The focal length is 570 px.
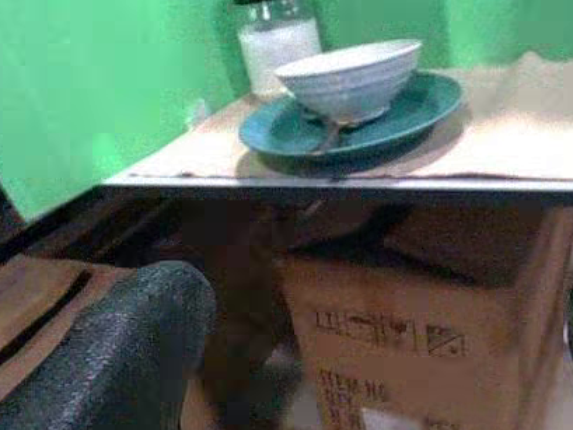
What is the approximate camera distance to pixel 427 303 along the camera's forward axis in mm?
693

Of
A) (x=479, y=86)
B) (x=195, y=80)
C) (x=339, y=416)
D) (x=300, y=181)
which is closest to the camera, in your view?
(x=300, y=181)

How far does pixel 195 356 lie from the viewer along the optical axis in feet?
0.31

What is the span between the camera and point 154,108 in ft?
2.30

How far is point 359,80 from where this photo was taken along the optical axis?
0.54 meters

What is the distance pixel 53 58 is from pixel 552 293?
2.399 feet

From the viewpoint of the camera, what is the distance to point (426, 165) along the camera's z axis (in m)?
0.49

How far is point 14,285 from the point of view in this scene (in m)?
0.85

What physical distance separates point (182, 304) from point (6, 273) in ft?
2.90

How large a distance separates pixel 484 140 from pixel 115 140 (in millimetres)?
399

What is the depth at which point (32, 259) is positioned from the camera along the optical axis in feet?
2.92

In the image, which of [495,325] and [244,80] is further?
[244,80]

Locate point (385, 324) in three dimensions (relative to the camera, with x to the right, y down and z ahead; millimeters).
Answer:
(133, 147, 752)

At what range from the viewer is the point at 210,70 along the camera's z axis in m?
0.77

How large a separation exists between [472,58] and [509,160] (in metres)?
0.30

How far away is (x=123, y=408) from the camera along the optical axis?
0.07 meters

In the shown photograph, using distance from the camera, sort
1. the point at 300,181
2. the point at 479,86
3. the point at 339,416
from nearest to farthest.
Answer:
the point at 300,181, the point at 479,86, the point at 339,416

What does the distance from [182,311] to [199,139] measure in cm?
62.5

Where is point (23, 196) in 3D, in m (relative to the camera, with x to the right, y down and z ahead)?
(-0.257, -0.017, 0.592)

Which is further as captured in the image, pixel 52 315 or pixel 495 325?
pixel 52 315

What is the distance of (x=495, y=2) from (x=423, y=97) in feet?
0.62

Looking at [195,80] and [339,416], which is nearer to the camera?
[195,80]

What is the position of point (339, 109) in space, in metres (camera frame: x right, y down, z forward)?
(0.054, -0.104, 0.575)
